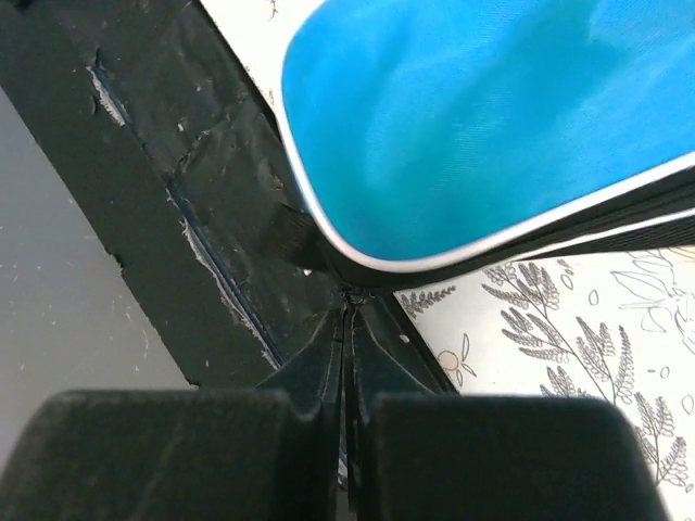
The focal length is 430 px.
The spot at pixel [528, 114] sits 5.0 inches from the camera.
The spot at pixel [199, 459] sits 1.2 inches from the camera.
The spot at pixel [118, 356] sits 9.5 inches from the camera.
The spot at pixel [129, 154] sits 8.2 inches from the camera.
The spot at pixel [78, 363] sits 10.0 inches from the camera.
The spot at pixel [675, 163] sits 4.5 inches from the camera.
